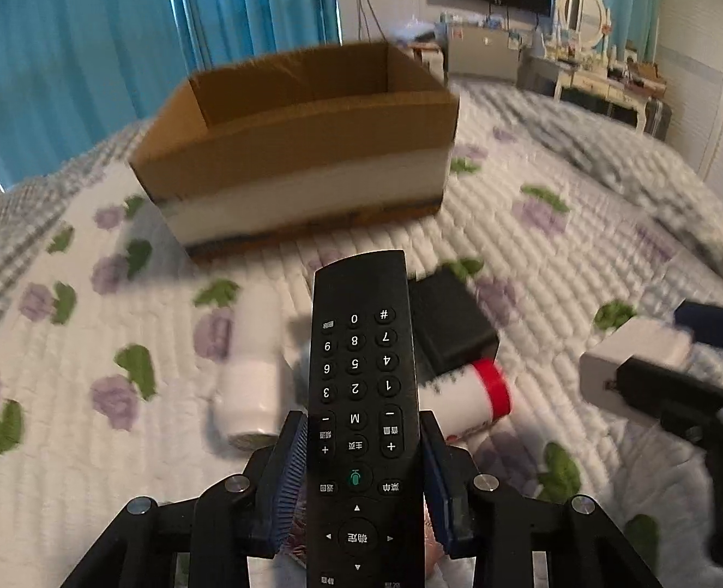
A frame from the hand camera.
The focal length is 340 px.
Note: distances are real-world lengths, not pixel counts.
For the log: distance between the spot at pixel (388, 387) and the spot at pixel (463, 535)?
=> 2.3 in or so.
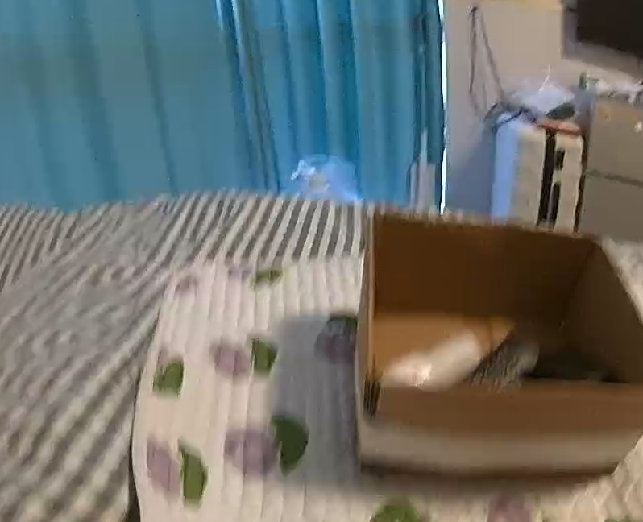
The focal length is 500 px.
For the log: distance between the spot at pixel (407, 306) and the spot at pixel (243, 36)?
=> 79.8 in or so.
